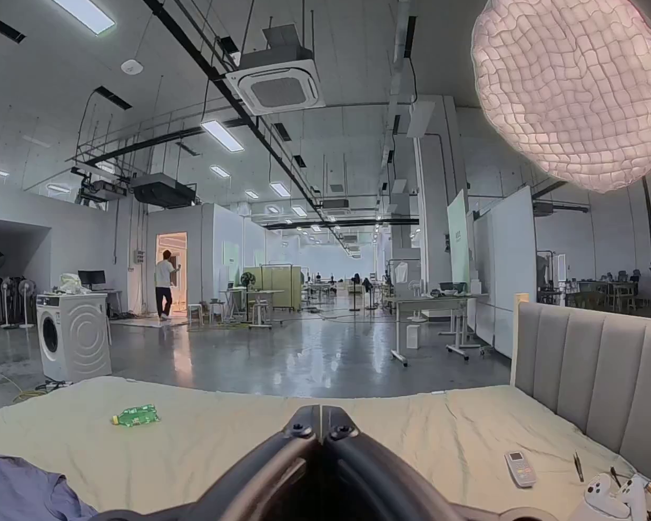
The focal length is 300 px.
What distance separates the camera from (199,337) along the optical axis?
16.094ft

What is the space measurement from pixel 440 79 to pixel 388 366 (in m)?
5.812

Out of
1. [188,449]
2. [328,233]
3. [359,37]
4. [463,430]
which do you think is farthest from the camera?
[328,233]

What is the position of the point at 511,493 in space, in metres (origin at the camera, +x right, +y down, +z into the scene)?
(0.400, 0.485, 0.419)

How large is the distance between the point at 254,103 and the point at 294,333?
386.1 centimetres

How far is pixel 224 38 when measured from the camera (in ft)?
13.840

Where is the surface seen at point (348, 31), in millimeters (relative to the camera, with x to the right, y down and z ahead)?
(409, -4061, 4319)

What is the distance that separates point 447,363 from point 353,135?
21.604 feet

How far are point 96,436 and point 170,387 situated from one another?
51.8 centimetres

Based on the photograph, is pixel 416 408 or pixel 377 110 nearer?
pixel 416 408

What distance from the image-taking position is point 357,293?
7.381 metres

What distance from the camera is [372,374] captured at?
282.6 centimetres

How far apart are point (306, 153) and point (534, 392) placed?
8.485 m

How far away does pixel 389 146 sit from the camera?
23.541 feet

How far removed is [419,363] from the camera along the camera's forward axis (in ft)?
10.114

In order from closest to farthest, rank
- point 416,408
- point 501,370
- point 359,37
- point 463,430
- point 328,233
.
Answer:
1. point 463,430
2. point 416,408
3. point 501,370
4. point 359,37
5. point 328,233

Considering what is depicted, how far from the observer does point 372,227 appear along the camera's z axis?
787.7cm

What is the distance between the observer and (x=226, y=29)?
4026mm

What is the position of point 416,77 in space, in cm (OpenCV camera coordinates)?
(193.2, -391.7, 546.1)

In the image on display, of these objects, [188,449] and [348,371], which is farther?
[348,371]

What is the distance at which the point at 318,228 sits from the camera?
7.898m

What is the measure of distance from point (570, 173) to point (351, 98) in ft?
21.036

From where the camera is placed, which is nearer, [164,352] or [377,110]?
[164,352]
